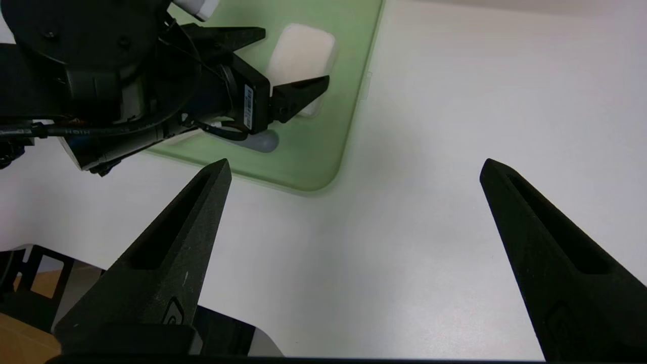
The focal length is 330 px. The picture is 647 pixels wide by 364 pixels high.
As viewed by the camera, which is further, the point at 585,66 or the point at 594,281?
the point at 585,66

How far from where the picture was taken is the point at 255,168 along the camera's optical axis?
13.86 inches

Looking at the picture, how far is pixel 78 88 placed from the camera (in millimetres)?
158

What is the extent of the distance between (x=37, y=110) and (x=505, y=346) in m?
0.373

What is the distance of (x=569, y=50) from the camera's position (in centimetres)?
30.7

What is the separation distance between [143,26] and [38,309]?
0.569 m

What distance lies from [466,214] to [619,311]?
25.8 cm

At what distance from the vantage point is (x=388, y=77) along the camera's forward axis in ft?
1.110

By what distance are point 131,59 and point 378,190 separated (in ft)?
0.759

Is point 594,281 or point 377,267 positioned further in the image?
point 377,267

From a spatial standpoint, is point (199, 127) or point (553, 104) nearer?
point (199, 127)

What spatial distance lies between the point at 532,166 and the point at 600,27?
0.480 feet

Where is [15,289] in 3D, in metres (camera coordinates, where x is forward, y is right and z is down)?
(0.529, -0.504, 0.171)

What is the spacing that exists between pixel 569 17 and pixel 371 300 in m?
0.331

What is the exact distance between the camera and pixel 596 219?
0.285 metres

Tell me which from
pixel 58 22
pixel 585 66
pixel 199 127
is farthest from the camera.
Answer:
pixel 585 66

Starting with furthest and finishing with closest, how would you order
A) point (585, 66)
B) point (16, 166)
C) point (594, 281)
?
point (16, 166), point (585, 66), point (594, 281)

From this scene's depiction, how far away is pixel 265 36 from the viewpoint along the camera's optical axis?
1.215 feet

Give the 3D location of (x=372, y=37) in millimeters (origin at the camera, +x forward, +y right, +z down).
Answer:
(346, 49, -155)

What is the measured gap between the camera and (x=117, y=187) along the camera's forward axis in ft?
1.265

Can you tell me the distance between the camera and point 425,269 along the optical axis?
1.008 feet

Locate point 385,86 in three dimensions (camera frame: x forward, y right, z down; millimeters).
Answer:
(338, 62, -100)

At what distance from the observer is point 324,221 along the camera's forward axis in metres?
0.332
